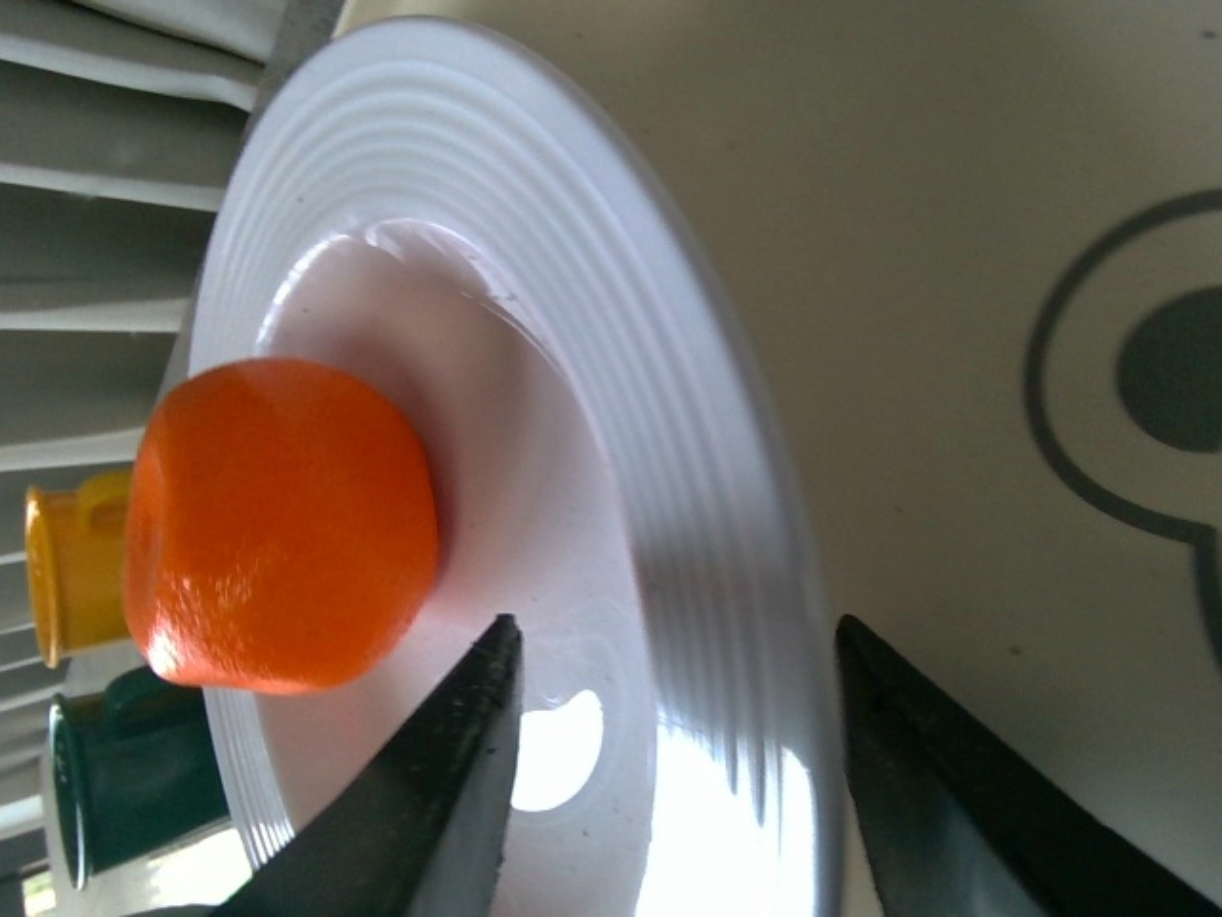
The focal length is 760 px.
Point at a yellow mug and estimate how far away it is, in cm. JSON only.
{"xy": [73, 526], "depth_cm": 29.6}
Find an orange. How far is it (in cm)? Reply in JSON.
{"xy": [281, 558], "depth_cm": 13.8}
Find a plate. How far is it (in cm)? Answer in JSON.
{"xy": [443, 230], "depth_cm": 12.7}
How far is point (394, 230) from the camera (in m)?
0.14
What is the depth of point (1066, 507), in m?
0.08
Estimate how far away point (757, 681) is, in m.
0.08
